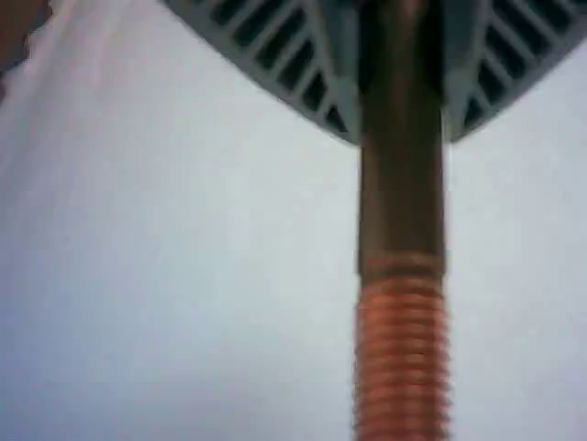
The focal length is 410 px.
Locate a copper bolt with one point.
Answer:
[401, 276]

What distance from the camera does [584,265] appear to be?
8.03 inches
